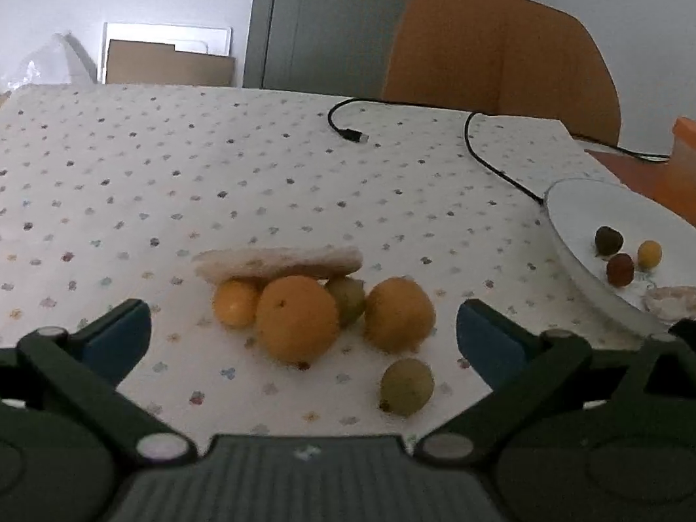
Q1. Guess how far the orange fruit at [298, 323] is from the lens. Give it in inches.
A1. 8.6 in

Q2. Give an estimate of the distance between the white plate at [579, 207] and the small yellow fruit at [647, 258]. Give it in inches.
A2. 3.0 in

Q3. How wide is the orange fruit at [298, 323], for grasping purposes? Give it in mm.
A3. 39 mm

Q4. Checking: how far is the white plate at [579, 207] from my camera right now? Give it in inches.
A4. 14.7 in

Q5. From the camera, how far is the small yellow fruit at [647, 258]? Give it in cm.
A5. 33.3 cm

